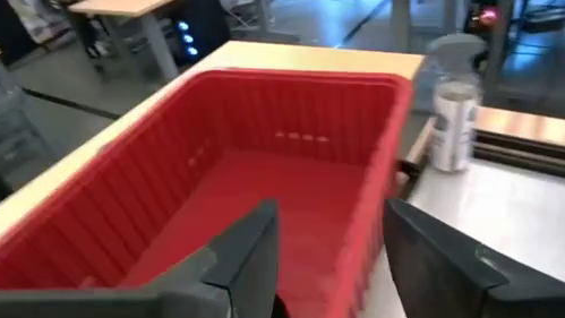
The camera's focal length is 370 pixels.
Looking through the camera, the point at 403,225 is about 8.7 centimeters away.
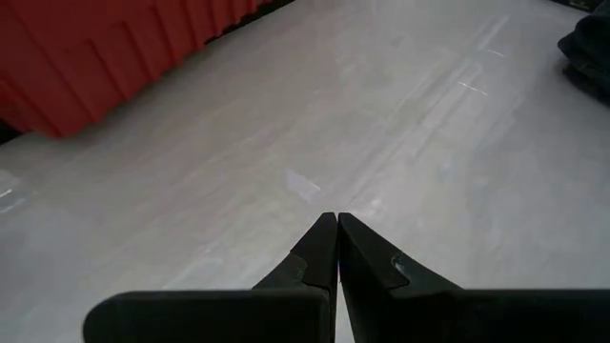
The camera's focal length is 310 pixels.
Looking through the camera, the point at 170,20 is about 26.9 centimeters away.
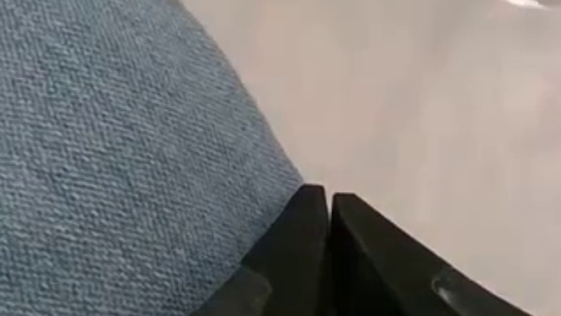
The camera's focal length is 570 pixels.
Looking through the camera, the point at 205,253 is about 9.3 centimeters away.
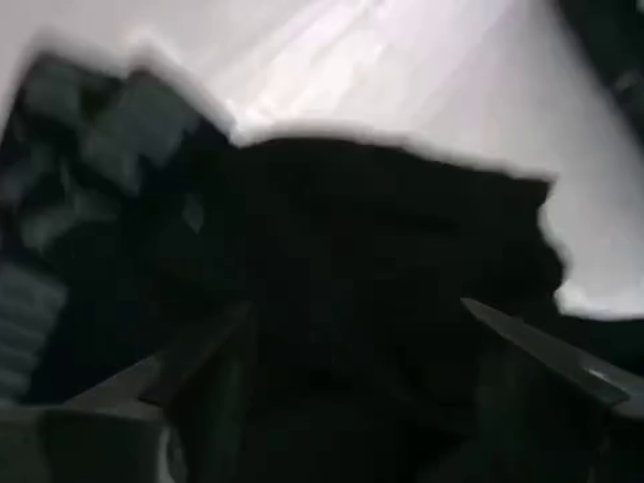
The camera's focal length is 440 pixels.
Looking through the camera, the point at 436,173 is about 26.3 centimeters away.
